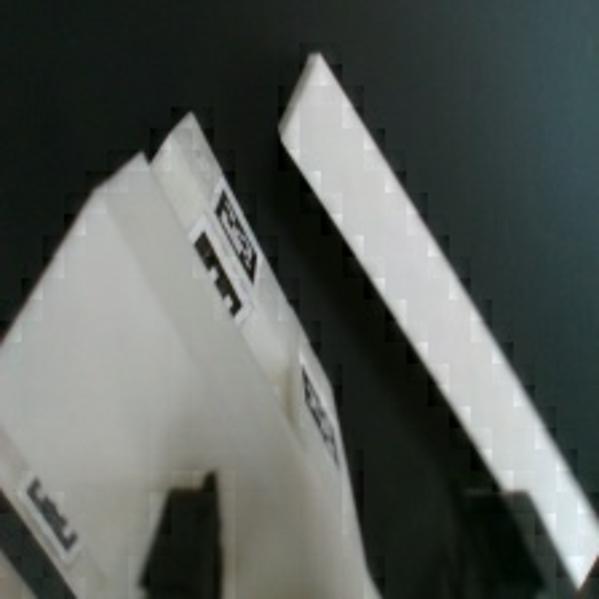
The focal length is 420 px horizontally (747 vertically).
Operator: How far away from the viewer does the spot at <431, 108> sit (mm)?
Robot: 176mm.
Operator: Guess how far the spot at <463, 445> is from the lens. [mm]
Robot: 203mm.
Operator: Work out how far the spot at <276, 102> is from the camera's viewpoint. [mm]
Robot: 169mm.
